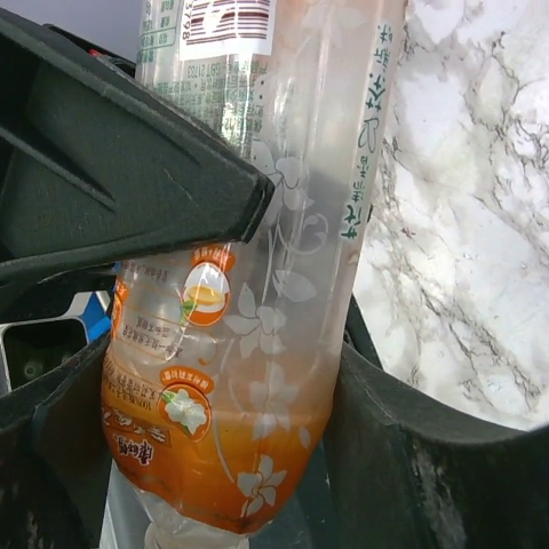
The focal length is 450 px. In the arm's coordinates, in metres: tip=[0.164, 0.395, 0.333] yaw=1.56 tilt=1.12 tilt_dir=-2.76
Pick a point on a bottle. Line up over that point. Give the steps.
Bottle: at (224, 353)
Spot straight below the gripper: (466, 326)
Offset right in the image ~ 0.036 m (as if seen from straight overhead; perspective puts the point's pixel left of the landing spot)
Offset up in the image ~ -0.003 m
Image right, in the arm's axes = (cos(yaw), sin(yaw)) = (cos(1.56), sin(1.56)) = (0.011, 1.000)
Image up, in the arm's axes = (-sin(yaw), cos(yaw)) = (-1.000, 0.011)
Move = offset right * image right + offset up * image up = 0.036 * (0.011, 1.000) + (-0.003) * (-1.000, 0.011) = (0.003, 0.036) m
New position = tip + move = (0.164, 0.395) + (0.003, 0.036) = (0.167, 0.431) m
Length of the move = sqrt(0.003**2 + 0.036**2) = 0.036 m
Already lined up (within 0.02 m)? 0.036 >= 0.02, so no
